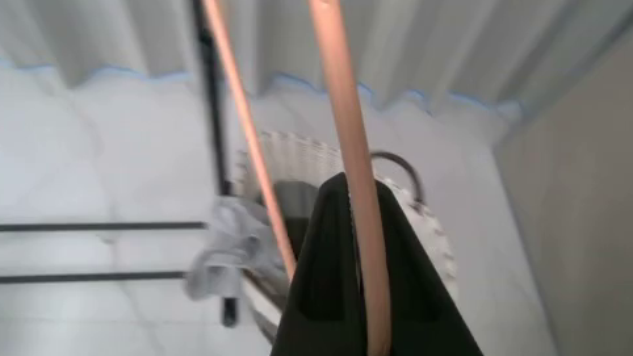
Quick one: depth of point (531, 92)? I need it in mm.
1548 mm
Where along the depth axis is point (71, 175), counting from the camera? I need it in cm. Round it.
123 cm
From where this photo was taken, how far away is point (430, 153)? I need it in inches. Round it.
58 in
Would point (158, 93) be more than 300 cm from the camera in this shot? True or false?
False
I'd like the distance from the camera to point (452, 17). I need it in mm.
1249 mm
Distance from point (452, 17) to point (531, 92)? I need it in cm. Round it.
51 cm
